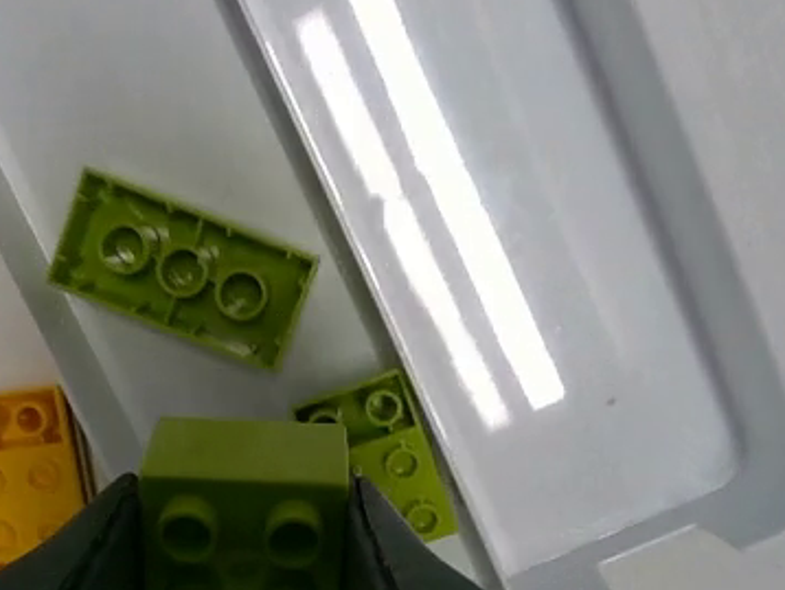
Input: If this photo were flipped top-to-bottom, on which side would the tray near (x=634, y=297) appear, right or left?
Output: Right
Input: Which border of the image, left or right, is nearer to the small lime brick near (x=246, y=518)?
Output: Left
